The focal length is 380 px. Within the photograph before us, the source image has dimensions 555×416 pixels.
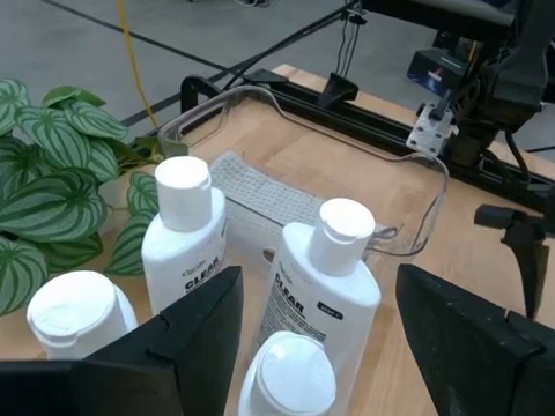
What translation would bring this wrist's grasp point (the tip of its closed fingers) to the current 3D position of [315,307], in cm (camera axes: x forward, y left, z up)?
(8.0, -0.7, -3.0)

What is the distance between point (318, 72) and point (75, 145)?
9.658 feet

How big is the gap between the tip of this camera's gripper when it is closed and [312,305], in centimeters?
8.6

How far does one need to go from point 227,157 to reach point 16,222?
0.251m

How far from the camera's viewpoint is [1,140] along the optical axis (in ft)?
0.918

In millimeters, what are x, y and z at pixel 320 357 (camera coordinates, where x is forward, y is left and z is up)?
(121, -14, -49)

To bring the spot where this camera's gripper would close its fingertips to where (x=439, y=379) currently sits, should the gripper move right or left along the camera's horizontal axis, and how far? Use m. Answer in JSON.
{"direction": "right", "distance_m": 0.024}

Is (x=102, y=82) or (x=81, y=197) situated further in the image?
(x=102, y=82)

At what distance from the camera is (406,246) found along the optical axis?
0.436 meters

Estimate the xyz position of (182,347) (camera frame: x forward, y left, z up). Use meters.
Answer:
(0.061, 0.016, -0.023)

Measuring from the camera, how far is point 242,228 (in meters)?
0.314

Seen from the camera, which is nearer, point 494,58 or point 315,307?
point 315,307

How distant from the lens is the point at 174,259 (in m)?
0.187

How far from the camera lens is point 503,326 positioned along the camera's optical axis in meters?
0.066

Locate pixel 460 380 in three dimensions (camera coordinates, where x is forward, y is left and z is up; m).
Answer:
(0.073, -0.037, -0.035)

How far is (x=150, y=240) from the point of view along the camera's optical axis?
188 mm

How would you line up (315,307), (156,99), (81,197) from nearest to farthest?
(315,307), (81,197), (156,99)

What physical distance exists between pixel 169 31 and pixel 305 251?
11.569ft

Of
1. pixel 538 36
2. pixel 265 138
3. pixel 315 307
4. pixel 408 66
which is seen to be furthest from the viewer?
pixel 408 66

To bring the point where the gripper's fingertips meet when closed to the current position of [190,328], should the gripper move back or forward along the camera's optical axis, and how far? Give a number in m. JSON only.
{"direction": "back", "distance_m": 0.041}

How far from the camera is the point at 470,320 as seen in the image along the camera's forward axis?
0.229ft

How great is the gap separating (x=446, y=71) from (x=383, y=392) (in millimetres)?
3200

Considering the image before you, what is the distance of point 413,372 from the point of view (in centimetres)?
32.0

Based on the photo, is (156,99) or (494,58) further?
(156,99)

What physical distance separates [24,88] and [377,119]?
1.620 feet

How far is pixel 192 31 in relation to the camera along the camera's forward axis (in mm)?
3304

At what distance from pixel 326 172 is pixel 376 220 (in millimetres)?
103
